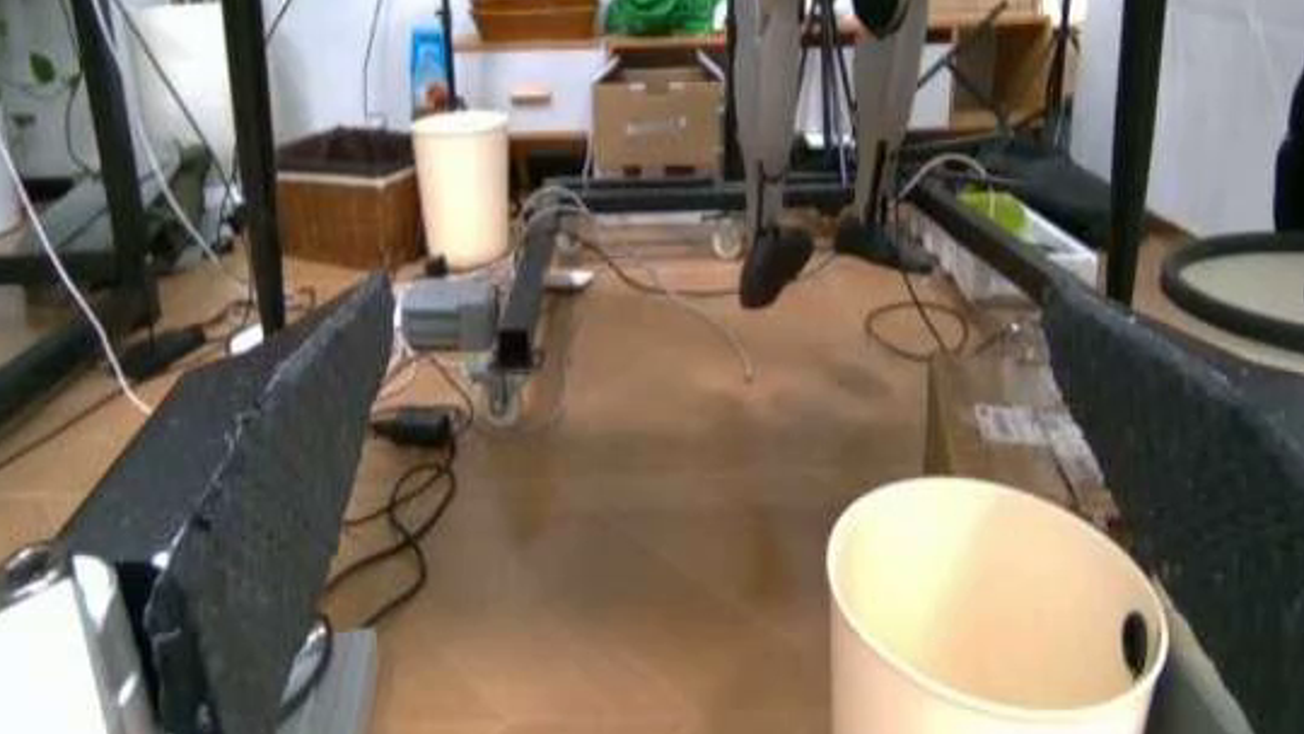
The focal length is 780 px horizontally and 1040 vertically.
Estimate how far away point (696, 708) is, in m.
0.840
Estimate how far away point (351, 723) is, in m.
0.781
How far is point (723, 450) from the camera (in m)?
1.275
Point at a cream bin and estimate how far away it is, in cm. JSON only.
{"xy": [991, 674], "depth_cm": 66.1}
